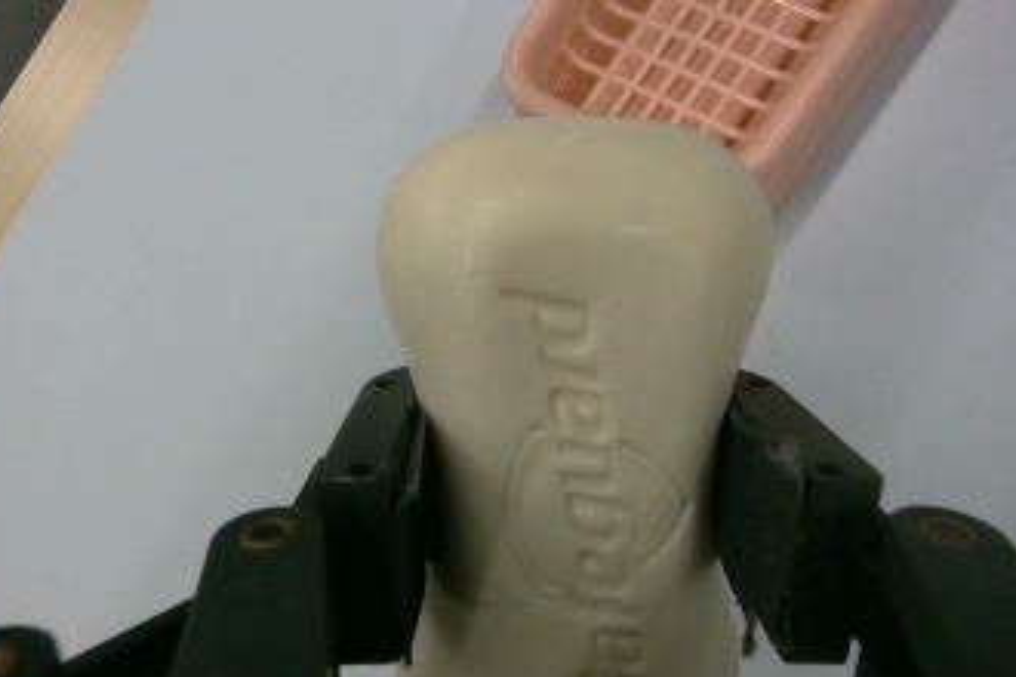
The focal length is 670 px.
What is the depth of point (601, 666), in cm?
8.4
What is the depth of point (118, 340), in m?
0.264
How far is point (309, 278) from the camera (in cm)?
24.0
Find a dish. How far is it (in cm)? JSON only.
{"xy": [697, 69], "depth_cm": 19.8}
